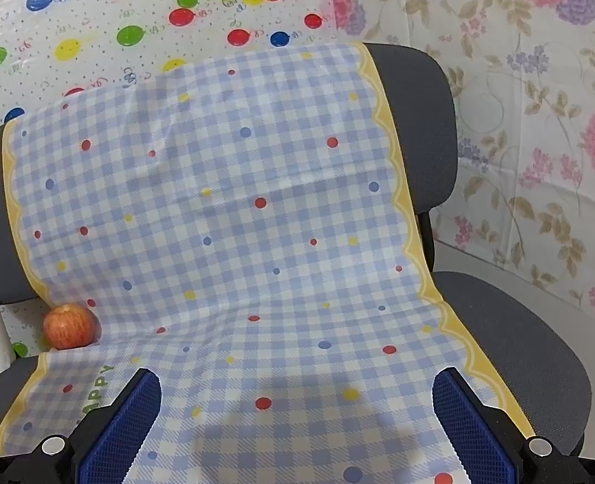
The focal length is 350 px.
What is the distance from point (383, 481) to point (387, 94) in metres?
0.471

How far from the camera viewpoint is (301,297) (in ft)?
1.536

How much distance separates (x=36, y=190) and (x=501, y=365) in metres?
0.618

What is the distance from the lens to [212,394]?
30.4 centimetres

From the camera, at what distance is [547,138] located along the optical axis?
0.414 metres

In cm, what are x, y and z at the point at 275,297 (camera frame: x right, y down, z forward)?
(-3.0, 7.6, 47.3)

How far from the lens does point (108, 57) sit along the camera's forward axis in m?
0.505

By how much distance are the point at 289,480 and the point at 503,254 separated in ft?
1.747

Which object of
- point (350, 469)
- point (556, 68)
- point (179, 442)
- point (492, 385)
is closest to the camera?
point (350, 469)

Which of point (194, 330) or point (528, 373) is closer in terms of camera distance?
point (528, 373)

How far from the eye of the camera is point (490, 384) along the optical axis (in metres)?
0.278

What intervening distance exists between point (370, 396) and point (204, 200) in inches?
12.34

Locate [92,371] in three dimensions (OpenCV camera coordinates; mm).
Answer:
(-261, 157, 360)

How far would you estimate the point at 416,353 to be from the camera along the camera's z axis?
0.341 meters

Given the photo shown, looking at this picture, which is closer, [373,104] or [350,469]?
[350,469]

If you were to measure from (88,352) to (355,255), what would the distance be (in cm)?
39.8

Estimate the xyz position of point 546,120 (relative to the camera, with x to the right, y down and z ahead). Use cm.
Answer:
(37.8, -19.7, 40.6)

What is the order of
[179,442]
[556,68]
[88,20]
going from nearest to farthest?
[179,442], [556,68], [88,20]

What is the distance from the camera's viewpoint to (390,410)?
0.907ft

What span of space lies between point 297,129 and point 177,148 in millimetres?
162

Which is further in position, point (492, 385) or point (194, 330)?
point (194, 330)

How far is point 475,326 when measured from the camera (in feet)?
1.173

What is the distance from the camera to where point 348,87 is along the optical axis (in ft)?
1.491
